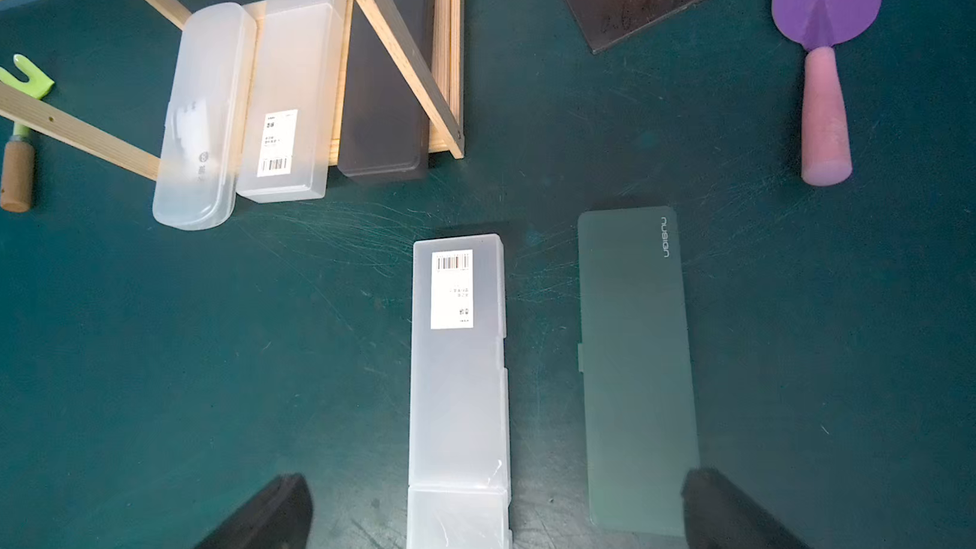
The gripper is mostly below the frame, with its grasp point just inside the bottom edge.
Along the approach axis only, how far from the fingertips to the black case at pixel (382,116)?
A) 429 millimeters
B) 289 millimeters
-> B
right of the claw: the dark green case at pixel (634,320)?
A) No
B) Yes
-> B
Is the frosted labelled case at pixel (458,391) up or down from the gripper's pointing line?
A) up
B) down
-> B
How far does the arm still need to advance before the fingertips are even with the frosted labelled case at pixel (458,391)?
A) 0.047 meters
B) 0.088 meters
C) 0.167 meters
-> C
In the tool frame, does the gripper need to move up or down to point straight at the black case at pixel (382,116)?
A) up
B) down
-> A
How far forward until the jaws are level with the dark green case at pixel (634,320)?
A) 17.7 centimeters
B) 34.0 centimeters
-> A
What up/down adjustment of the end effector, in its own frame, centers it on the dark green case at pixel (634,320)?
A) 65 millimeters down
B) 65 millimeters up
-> A
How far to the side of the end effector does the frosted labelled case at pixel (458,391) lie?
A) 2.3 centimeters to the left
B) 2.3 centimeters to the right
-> A
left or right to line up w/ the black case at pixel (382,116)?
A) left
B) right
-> A
